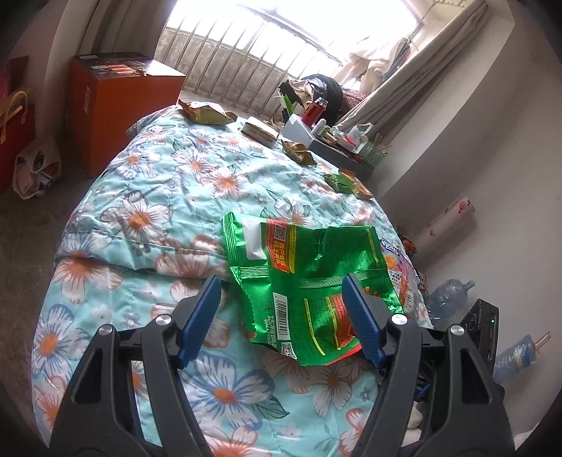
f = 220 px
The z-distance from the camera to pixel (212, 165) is 28 centimetres.
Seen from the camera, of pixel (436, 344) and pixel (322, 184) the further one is pixel (322, 184).
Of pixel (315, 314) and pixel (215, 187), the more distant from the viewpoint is pixel (215, 187).
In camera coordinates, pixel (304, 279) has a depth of 22 centimetres.
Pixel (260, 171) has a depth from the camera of 32 centimetres.
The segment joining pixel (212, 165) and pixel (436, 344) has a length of 30 centimetres.
